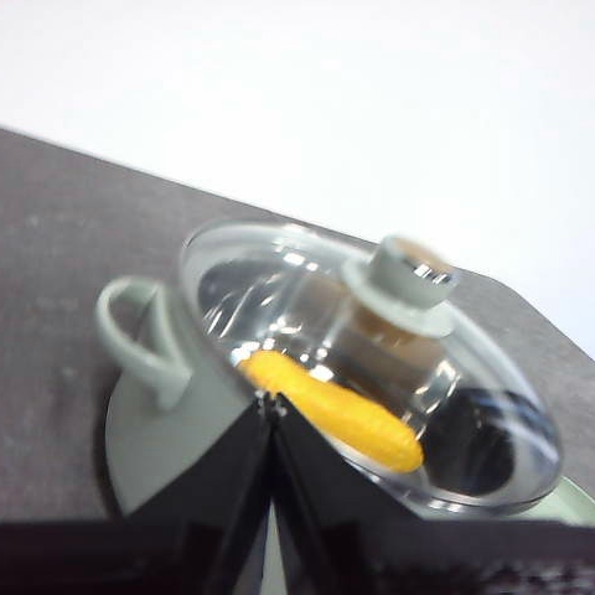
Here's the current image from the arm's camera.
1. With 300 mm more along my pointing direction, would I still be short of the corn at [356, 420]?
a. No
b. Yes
a
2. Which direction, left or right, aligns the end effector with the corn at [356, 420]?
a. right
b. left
a
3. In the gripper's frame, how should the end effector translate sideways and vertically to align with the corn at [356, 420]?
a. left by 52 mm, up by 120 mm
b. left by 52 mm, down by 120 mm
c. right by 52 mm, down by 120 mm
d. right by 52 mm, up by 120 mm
c
